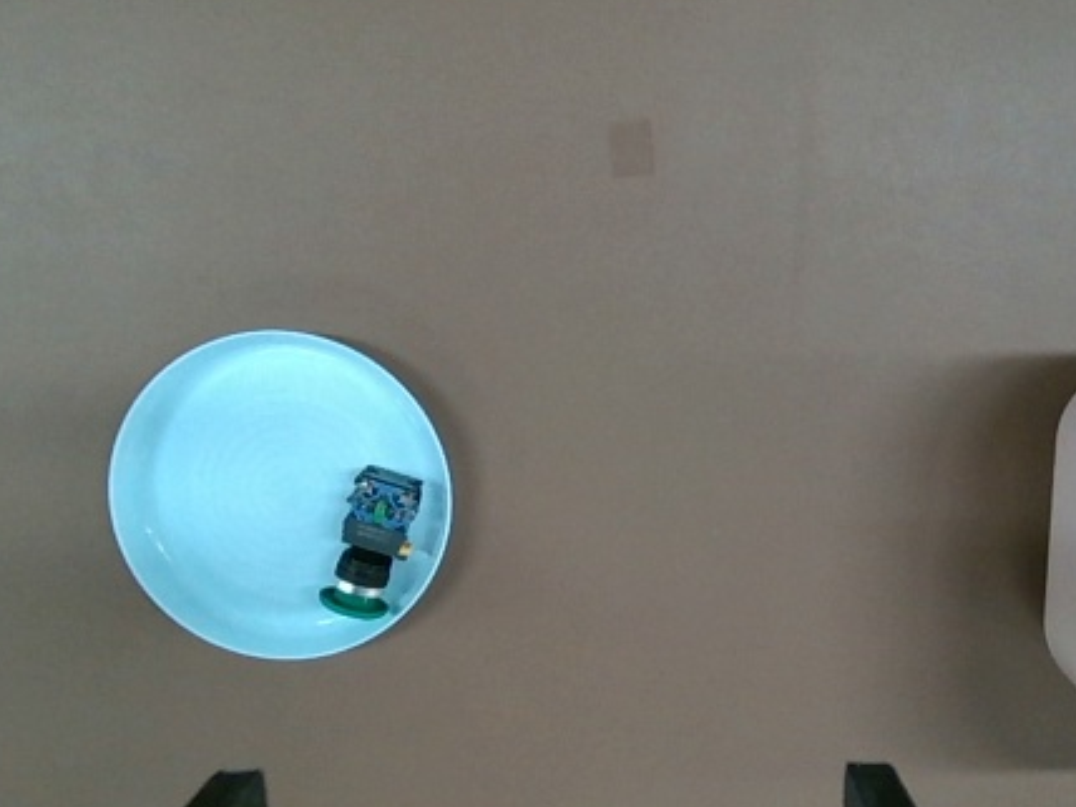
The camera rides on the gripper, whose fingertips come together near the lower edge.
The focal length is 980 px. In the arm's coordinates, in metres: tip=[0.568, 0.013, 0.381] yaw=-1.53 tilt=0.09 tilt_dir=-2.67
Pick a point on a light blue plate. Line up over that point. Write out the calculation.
Light blue plate: pixel (245, 443)
Spot straight below the gripper: (579, 409)
Gap right in the image ≈ -0.186 m
Gap up in the image ≈ -0.013 m
Image right, in the arm's axes = (cos(yaw), sin(yaw)) = (cos(-1.53), sin(-1.53)) = (0.041, -0.999)
Image up, in the arm's axes = (-sin(yaw), cos(yaw)) = (0.999, 0.041)
Move = gap right × image right + gap up × image up = -0.186 × (0.041, -0.999) + (-0.013) × (0.999, 0.041) = (-0.021, 0.185) m
Goal = tip + move = (0.568, 0.013) + (-0.021, 0.185) = (0.547, 0.198) m
Length of the move = √((-0.021)² + 0.185²) = 0.186 m
Lined up before moving (within 0.02 m)? 0.186 ≥ 0.02, so no
